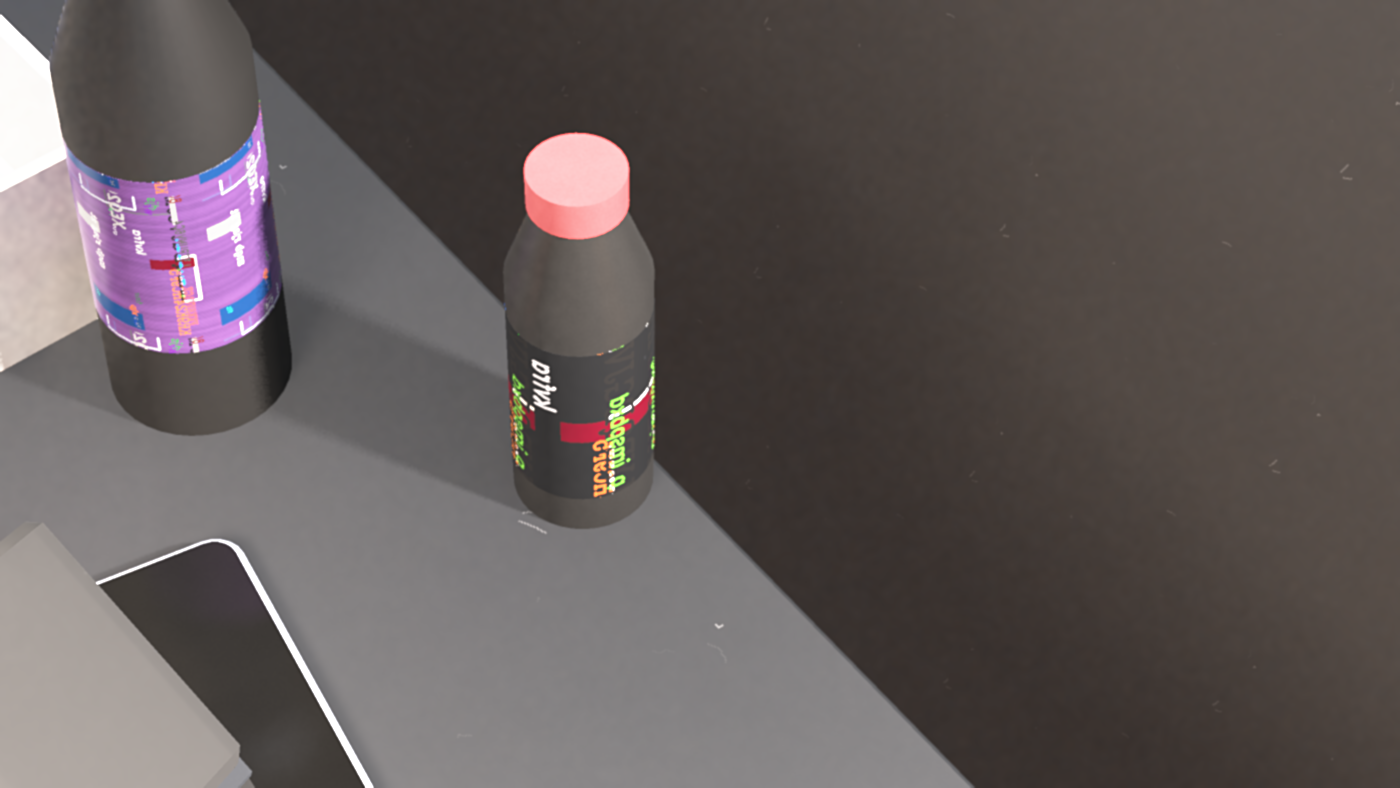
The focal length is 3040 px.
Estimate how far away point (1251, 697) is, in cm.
128.9
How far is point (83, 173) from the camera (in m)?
0.91
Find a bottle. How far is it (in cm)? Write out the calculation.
Position in the image: (580, 339)
Edge pixels: (506, 333), (653, 329)
Size in the image = sqrt((653 - 506)^2 + (333 - 329)^2) = 147 px
True size ≈ 4.4 cm
Depth = focal length * true size / size in the image = 3040 * 4.4 / 147 = 91.0 cm
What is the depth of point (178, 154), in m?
0.89
